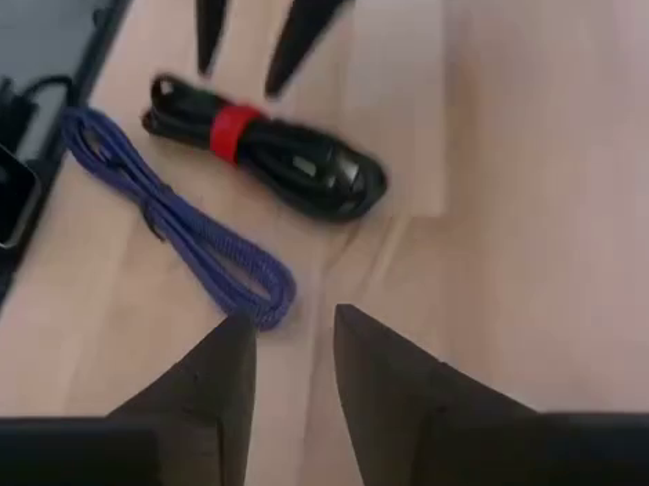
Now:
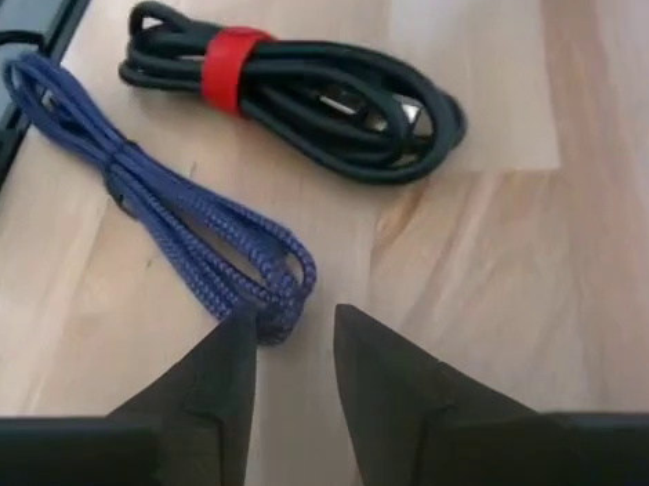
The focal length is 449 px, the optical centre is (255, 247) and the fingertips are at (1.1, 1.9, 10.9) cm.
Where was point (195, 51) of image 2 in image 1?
[205, 120]
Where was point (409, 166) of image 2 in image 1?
[349, 211]
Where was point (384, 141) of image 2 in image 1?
[333, 194]
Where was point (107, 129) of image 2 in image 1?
[149, 174]
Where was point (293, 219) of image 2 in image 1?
[272, 242]
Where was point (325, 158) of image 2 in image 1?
[296, 202]
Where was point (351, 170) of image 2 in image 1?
[312, 211]
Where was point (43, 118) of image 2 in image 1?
[90, 157]
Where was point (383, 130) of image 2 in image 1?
[333, 186]
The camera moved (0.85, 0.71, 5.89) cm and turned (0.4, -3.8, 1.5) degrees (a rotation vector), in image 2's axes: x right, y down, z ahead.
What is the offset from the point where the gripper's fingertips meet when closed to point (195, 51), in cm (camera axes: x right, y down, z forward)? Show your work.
Same point in image 1: (205, 120)
Lens distortion: small
Without the rotation = (205, 120) rotated by (-0.4, 3.8, -1.5) degrees = (232, 125)
Parallax in y = 125 - 51 = 74 px
Pixels from centre = 125 - 247 = -122 px
Depth = (focal length * move down - pixels from centre * move ahead) / parallax = (449 * 0.71 - (-122) * 5.89) / 74 = (318.79 - (-718.58)) / 74 = 1037.37 / 74 = 14.0 cm
Right of the camera = (x - centre x) * depth / focal length = (195 - 255) * 14.0 / 449 = -1.9 cm
Down from the camera = (y - centre y) * depth / focal length = (51 - 247) * 14.0 / 449 = -6.1 cm
Offset = (right, down, depth) - fingertips = (-1.9, -6.1, 14.0) - (1.1, 1.9, 10.9) = (-3.0, -8.0, 3.1) cm
Is that point where the fingertips would close? no
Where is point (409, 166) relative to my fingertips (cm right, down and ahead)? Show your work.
Same point in image 1: (349, 211)
Lens distortion: small
Without the rotation = (349, 211) rotated by (-0.4, 3.8, -1.5) degrees = (380, 211)
Parallax in y = 211 - 166 = 45 px
Pixels from centre = 211 - 247 = -36 px
Depth = (focal length * move down - pixels from centre * move ahead) / parallax = (449 * 0.71 - (-36) * 5.89) / 45 = (318.79 - (-212.04)) / 45 = 530.83 / 45 = 11.8 cm
Right of the camera = (x - centre x) * depth / focal length = (409 - 255) * 11.8 / 449 = 4.0 cm
Down from the camera = (y - centre y) * depth / focal length = (166 - 247) * 11.8 / 449 = -2.1 cm
Offset = (right, down, depth) - fingertips = (4.0, -2.1, 11.8) - (1.1, 1.9, 10.9) = (2.9, -4.0, 0.9) cm
Is that point where the fingertips would close? no
